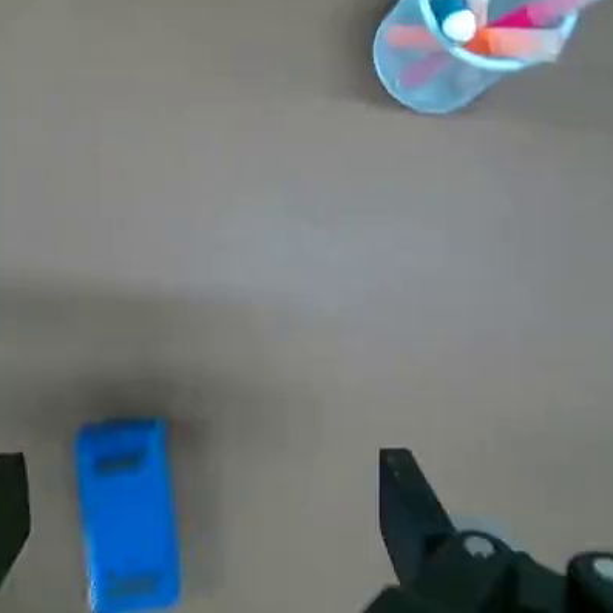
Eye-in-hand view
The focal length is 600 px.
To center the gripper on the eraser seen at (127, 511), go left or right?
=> left
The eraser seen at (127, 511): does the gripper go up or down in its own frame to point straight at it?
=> down
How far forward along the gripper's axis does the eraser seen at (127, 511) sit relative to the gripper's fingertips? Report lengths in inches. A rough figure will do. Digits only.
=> 7
